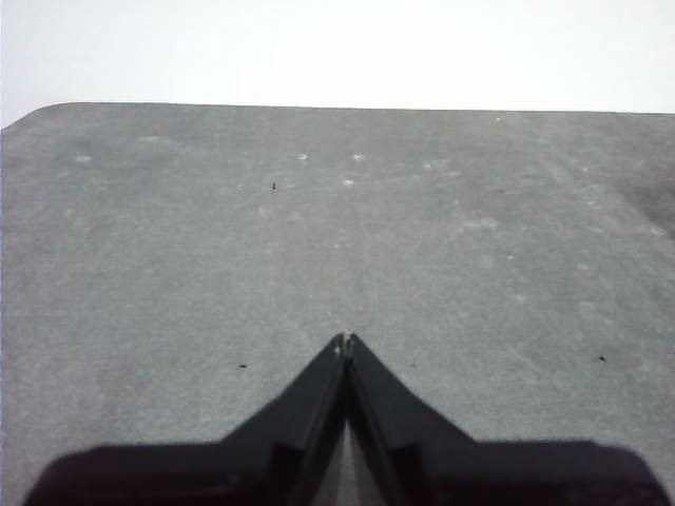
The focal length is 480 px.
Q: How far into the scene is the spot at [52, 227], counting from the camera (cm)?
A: About 39.9 cm
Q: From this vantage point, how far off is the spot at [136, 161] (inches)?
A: About 20.4 in
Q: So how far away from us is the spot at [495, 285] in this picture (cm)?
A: About 35.7 cm
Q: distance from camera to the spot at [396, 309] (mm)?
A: About 328 mm
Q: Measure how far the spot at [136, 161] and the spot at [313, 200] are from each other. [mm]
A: About 208 mm
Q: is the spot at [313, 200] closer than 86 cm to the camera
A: Yes
